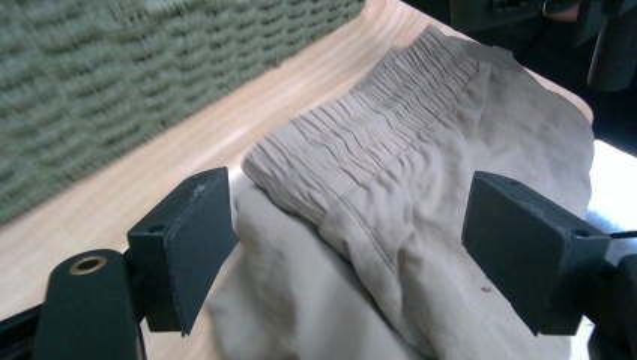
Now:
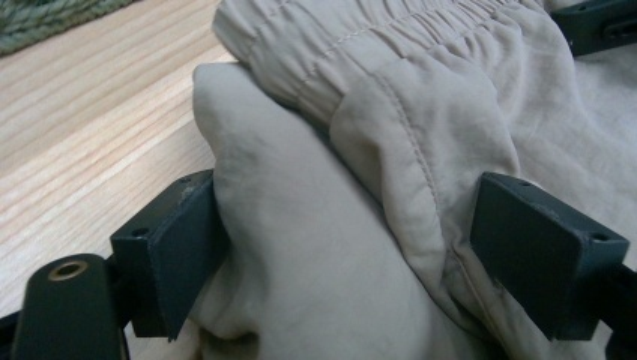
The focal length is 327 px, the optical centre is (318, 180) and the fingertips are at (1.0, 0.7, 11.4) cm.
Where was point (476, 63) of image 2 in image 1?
[403, 181]
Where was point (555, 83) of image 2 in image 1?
[458, 183]
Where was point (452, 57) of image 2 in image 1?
[388, 180]
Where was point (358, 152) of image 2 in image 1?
[337, 241]
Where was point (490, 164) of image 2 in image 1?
[415, 245]
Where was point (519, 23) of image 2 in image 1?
[435, 141]
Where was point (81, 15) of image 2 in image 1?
[134, 141]
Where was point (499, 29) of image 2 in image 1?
[422, 147]
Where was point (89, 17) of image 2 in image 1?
[139, 141]
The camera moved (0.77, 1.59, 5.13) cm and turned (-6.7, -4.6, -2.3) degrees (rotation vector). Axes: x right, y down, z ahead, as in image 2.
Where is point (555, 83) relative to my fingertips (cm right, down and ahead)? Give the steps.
Match in image 1: (458, 183)
Lens distortion: small
With the camera's turn undone = (458, 183) rotated by (6.7, 4.6, 2.3) degrees = (492, 150)
Shift in y = 150 - 83 = 67 px
Pixels from centre = 150 - 180 = -30 px
Depth = (focal length × move down - pixels from centre × move ahead) / shift = (327 × 1.59 - (-30) × 5.13) / 67 = (519.93 - (-153.9)) / 67 = 673.83 / 67 = 10.1 cm
Right of the camera = (x - centre x) × depth / focal length = (555 - 318) × 10.1 / 327 = 7.3 cm
Down from the camera = (y - centre y) × depth / focal length = (83 - 180) × 10.1 / 327 = -3.0 cm
From the fingertips = (right, down, depth) - fingertips = (7.3, -3.0, 10.1) - (1.0, 0.7, 11.4) = (6.3, -3.7, -1.3) cm
Would the fingertips close on that exact spot? no
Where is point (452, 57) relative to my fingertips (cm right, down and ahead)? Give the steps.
Match in image 1: (388, 180)
Lens distortion: small
With the camera's turn undone = (388, 180) rotated by (6.7, 4.6, 2.3) degrees = (417, 145)
Shift in y = 145 - 57 = 88 px
Pixels from centre = 145 - 180 = -35 px
Depth = (focal length × move down - pixels from centre × move ahead) / shift = (327 × 1.59 - (-35) × 5.13) / 88 = (519.93 - (-179.55)) / 88 = 699.48 / 88 = 7.9 cm
Right of the camera = (x - centre x) × depth / focal length = (452 - 318) × 7.9 / 327 = 3.2 cm
Down from the camera = (y - centre y) × depth / focal length = (57 - 180) × 7.9 / 327 = -3.0 cm
From the fingertips = (right, down, depth) - fingertips = (3.2, -3.0, 7.9) - (1.0, 0.7, 11.4) = (2.2, -3.7, -3.5) cm
Would the fingertips close on that exact spot? no
